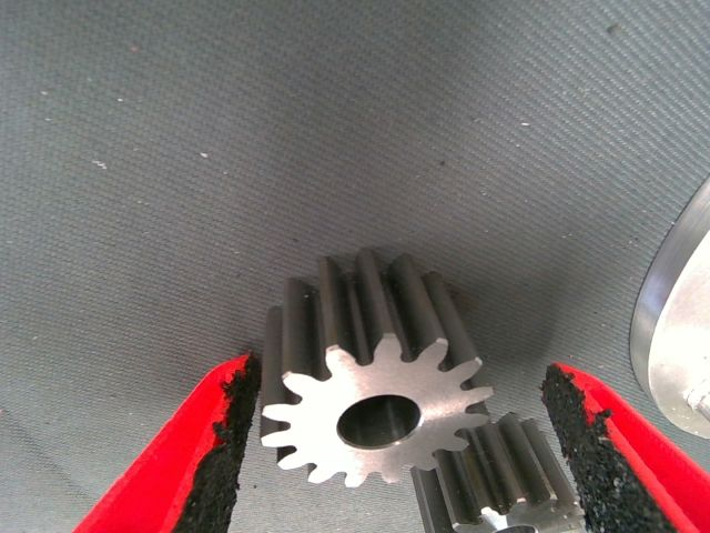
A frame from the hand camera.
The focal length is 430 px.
So how far away from us is the point at (525, 299) in this picture? [metres]

0.097m

What distance is there between the point at (525, 299) and the point at (679, 181)? [metres]

0.038m

In three-dimensional space, how far apart are the point at (301, 64) and the point at (493, 204)? [metres]

0.042m

Where along the depth axis is the point at (239, 161), counting from the camera? [metres]

0.070m

Need depth of the point at (493, 204) from the camera. [metres]

0.082m

Check the photo: how much farther is the point at (679, 181) than the point at (301, 64)? [metres]

0.021m

